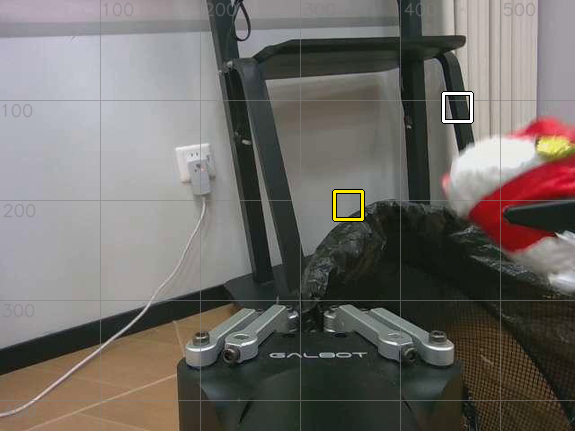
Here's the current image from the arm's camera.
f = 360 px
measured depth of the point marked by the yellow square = 107.8 centimeters
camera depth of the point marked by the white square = 85.0 centimeters
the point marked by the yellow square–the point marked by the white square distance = 39.5 centimeters
